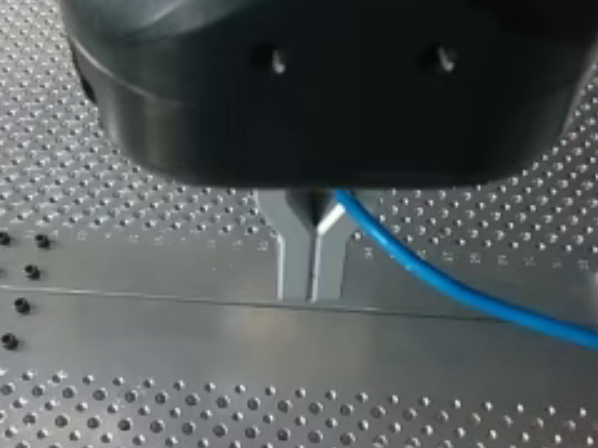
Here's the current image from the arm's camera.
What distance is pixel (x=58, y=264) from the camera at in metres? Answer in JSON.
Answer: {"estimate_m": 0.552}
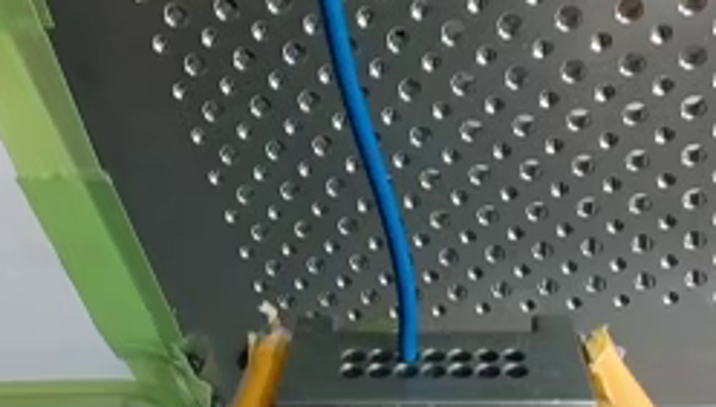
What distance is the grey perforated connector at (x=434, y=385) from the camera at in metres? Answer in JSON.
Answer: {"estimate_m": 0.114}
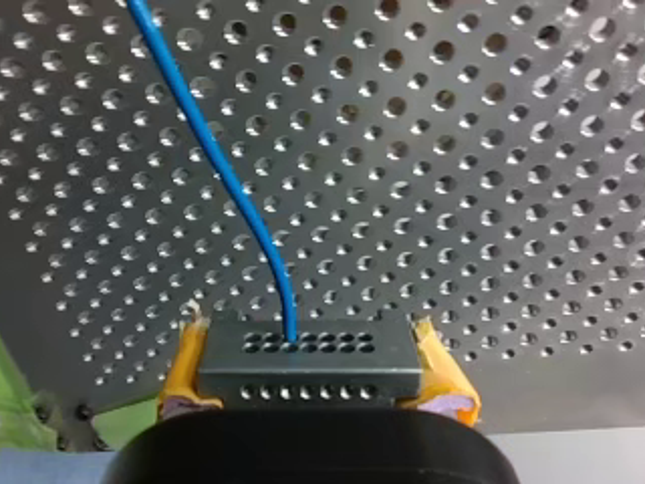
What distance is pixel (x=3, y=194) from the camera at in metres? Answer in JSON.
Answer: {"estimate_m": 0.297}
